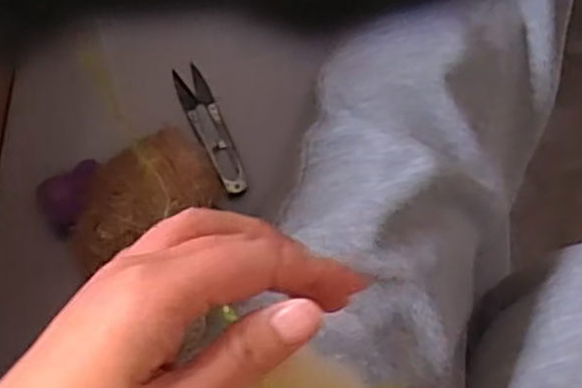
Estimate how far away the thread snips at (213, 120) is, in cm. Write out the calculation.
Edges: (173, 68), (231, 196)
Actual size ≈ 9.6 cm
Size in pixels = √((231 - 173)² + (196 - 68)²) = 141 px
Focal length ≈ 770 px
Distance from the camera = focal length × actual size / size in pixels = 770 × 9.6 / 141 = 52.4 cm
